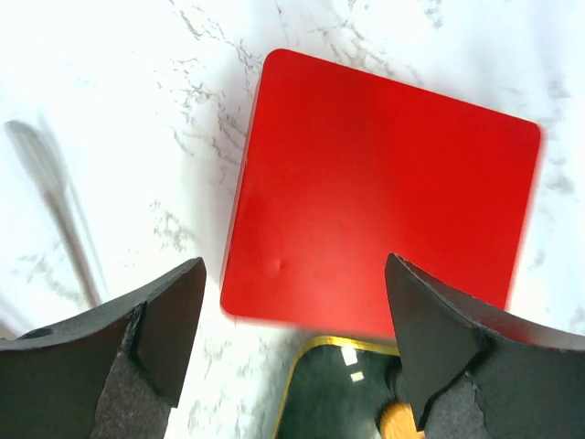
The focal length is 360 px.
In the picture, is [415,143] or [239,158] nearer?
[415,143]

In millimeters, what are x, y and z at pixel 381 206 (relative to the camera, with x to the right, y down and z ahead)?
(65, -11, 277)

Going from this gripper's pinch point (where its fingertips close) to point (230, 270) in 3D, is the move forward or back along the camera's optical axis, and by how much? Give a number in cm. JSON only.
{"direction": "forward", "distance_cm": 10.8}

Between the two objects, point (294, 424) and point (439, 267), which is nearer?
point (439, 267)

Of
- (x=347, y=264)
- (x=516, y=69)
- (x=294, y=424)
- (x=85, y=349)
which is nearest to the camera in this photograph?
(x=85, y=349)

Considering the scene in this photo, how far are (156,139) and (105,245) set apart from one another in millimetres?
99

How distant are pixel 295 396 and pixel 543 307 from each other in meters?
0.294

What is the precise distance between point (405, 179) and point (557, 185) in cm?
23.1

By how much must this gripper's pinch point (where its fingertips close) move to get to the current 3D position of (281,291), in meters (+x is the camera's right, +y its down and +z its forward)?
(-0.011, 0.034, 0.117)

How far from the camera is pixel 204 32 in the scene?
30.1 centimetres

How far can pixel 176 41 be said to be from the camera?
29.7 centimetres

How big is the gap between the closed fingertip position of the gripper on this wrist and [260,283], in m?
0.119

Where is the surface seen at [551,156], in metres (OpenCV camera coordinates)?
(0.277, -0.070, 0.386)

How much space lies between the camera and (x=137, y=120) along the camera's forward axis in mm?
296

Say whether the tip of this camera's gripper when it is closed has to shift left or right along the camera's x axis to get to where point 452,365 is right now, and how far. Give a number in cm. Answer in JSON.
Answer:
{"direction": "right", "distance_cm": 3.9}

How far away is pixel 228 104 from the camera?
31.0 cm

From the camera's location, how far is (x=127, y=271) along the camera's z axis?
0.997 ft

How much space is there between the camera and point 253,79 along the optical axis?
0.313 m

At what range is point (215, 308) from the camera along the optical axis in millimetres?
323

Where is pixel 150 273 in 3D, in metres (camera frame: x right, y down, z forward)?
(-0.127, 0.046, 0.308)

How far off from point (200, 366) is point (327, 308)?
0.453ft

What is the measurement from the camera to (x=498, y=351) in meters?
0.067

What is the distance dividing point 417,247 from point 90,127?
28.1 centimetres

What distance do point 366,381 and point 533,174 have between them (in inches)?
9.73

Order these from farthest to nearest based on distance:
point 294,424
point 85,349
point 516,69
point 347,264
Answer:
point 516,69
point 294,424
point 347,264
point 85,349

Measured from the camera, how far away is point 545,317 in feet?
1.322

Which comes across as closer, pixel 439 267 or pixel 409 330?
pixel 409 330
